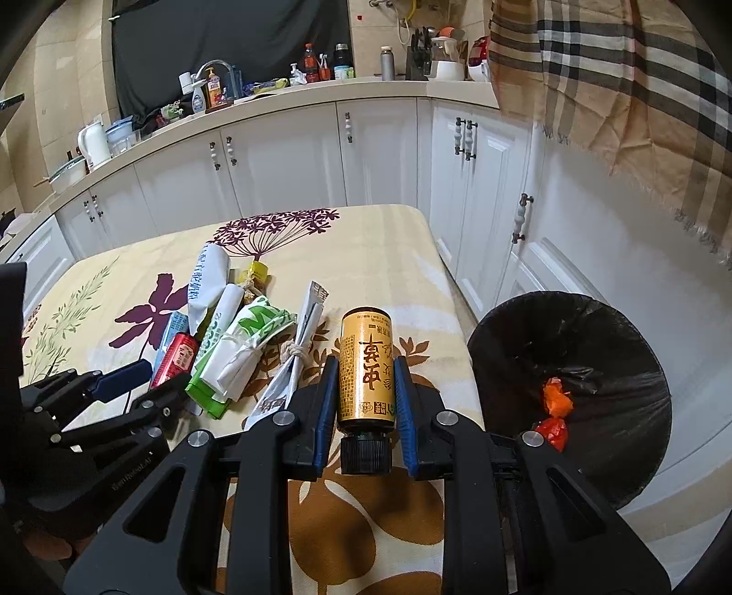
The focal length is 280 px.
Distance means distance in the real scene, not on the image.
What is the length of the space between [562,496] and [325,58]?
1704 mm

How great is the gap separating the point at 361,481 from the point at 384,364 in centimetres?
6.4

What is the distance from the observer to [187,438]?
63 mm

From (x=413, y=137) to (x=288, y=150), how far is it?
1.533 feet

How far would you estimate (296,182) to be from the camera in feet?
3.273

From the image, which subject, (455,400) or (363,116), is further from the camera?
(363,116)

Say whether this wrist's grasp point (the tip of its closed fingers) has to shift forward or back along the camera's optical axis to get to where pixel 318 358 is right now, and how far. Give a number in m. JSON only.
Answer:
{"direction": "forward", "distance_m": 0.045}

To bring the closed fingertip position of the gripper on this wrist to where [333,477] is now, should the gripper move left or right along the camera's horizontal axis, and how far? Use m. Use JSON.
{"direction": "left", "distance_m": 0.018}

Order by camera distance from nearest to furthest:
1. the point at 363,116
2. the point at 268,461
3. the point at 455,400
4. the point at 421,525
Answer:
the point at 268,461 → the point at 421,525 → the point at 455,400 → the point at 363,116

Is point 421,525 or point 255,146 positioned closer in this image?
point 421,525

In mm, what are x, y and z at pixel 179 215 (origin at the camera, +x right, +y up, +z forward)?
(-799, 336, 967)

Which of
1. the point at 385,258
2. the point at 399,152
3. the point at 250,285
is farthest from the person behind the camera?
the point at 399,152

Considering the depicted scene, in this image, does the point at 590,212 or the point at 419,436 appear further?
the point at 590,212

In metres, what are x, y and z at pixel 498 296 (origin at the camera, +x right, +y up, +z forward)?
(0.353, -0.006, 0.706)

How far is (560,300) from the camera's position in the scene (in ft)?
0.983

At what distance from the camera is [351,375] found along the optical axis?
0.351 feet

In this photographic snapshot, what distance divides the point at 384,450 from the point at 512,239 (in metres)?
0.620

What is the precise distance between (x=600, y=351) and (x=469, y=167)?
0.625m

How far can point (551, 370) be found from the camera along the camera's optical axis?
32.8 centimetres

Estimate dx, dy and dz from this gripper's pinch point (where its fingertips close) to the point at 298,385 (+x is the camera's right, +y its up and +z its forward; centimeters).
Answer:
(-4.2, -1.8, 3.1)

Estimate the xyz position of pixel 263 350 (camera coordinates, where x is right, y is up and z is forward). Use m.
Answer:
(-0.068, -0.036, 0.173)

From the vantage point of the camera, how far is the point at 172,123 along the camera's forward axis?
109.9cm

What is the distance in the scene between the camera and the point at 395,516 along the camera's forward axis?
10.1 centimetres

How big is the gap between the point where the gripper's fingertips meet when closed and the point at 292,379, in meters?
0.048

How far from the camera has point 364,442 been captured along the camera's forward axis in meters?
0.092

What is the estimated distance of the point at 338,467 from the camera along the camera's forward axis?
123mm

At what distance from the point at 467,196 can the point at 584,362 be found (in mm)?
616
